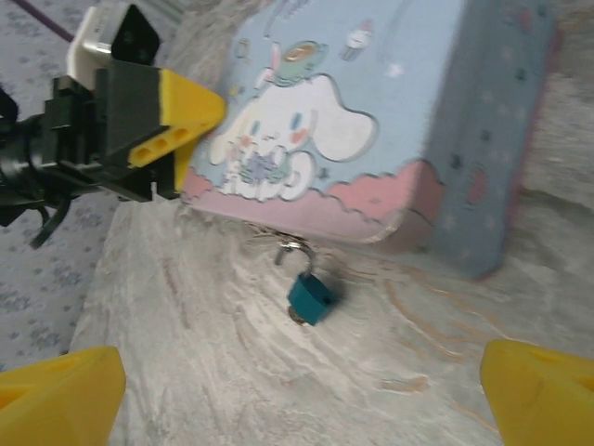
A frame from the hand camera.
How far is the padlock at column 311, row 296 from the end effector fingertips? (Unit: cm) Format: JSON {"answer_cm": 10.3}
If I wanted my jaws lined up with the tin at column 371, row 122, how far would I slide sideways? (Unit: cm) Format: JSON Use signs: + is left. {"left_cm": -2.4}
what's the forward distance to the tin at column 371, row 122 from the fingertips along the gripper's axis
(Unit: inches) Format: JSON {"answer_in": 2.1}
